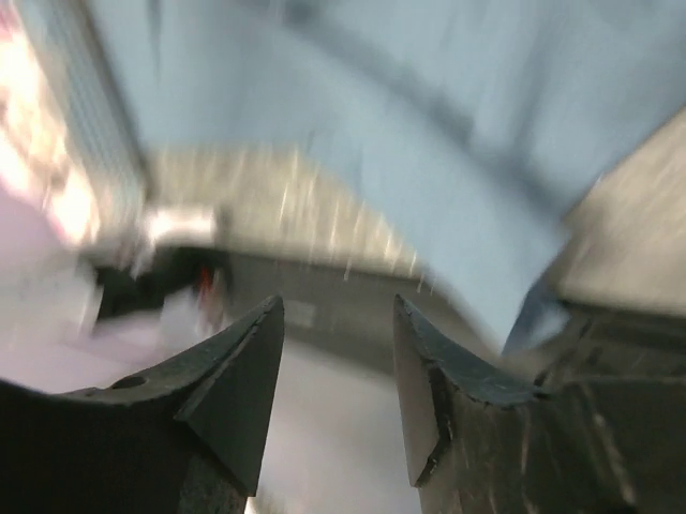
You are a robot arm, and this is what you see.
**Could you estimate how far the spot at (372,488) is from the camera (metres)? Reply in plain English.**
The spot at (372,488) is at a depth of 0.520 m.

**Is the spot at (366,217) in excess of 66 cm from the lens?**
No.

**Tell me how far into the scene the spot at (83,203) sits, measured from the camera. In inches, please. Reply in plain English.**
Along the camera's viewing axis, the spot at (83,203) is 23.6 in out.

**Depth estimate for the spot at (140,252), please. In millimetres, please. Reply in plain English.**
From the viewpoint of this photo, the spot at (140,252) is 578 mm away.

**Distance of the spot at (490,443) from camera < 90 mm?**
Yes.

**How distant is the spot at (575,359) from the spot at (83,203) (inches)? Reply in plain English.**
The segment joining the spot at (83,203) and the spot at (575,359) has a length of 25.2 in.

